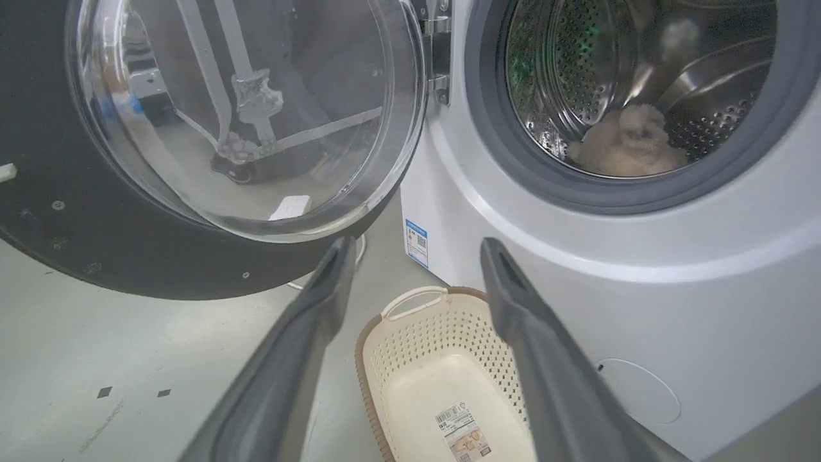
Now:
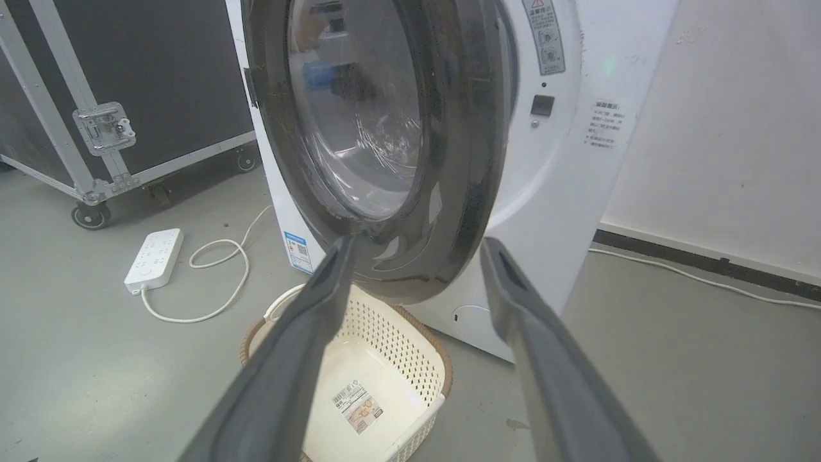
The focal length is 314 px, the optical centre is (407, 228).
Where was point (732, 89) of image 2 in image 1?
out of view
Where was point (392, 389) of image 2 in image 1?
[503, 427]
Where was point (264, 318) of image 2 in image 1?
[381, 316]
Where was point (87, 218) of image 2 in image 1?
[231, 172]
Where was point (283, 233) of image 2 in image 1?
[405, 220]
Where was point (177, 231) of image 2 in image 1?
[307, 198]
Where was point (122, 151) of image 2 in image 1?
[270, 118]
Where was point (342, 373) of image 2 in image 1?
[448, 390]
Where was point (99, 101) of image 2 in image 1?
[253, 66]
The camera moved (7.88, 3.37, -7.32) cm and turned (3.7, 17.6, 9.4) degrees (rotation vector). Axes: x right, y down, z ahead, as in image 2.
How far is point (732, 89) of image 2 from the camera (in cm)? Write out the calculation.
Match in image 1: out of view, so can't triangulate
Depth: about 63.4 cm
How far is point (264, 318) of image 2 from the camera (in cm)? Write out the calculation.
Match in image 1: (381, 316)
Lens distortion: small
Corrected for the turn = (381, 316) rotated by (-3.7, -17.6, -9.4) degrees = (295, 357)
Disparity in y = 357 - 318 = 39 px
Pixels from centre = 357 - 228 = 129 px
Depth = (focal length * move down - pixels from centre * move ahead) / disparity = (314 * 3.37 - 129 * (-7.32)) / 39 = (1058.18 - (-944.28)) / 39 = 2002.46 / 39 = 51.3 cm
